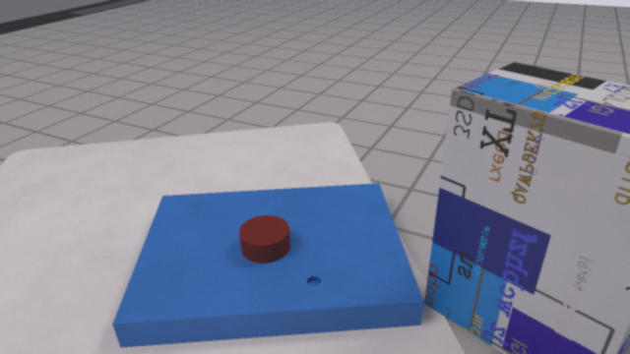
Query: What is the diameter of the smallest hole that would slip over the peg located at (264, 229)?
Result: About 3 centimeters.
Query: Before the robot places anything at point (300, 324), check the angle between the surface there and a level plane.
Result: About 90°.
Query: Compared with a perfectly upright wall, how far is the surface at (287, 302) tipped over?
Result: About 90°.
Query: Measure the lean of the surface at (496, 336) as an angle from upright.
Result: About 0°.
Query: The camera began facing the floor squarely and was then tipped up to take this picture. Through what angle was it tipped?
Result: About 60°.
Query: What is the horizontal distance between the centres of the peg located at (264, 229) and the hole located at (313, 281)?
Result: About 4 centimeters.
